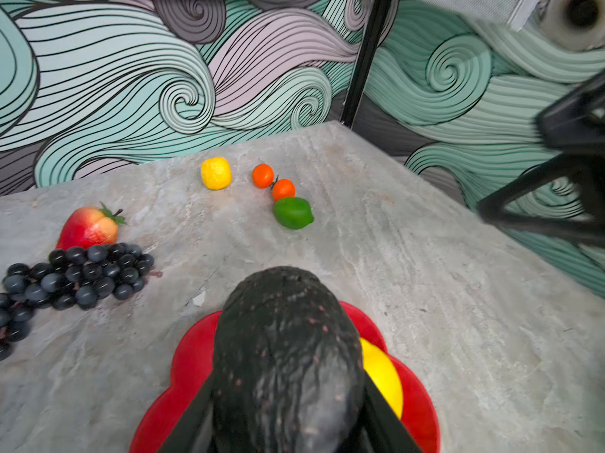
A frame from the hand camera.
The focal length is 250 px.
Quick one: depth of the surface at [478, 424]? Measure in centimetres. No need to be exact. 29 cm
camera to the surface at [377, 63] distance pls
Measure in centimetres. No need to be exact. 70 cm
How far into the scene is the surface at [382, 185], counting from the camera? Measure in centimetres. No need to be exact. 58 cm
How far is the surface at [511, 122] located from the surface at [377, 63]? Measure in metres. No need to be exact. 0.34 m
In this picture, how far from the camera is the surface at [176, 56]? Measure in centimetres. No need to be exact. 44 cm
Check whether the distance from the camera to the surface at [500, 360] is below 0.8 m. Yes
